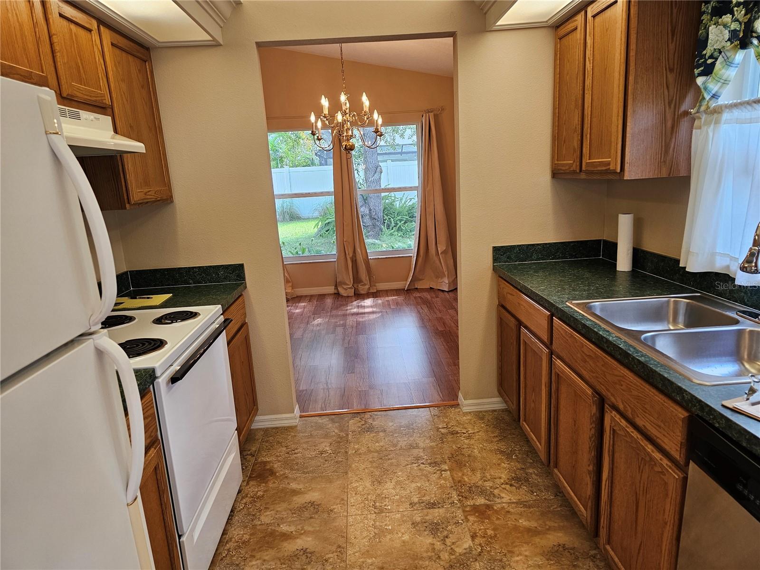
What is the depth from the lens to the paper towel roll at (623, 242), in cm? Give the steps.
Edges: (626, 213), (624, 271)
Actual size across the line of sight ≈ 30.3 cm
Apparent size = sqrt((626 - 624)^2 + (271 - 213)^2) = 58 px
Focal length ≈ 490 px
Depth = focal length * actual size / apparent size = 490 * 30.3 / 58 = 256.0 cm
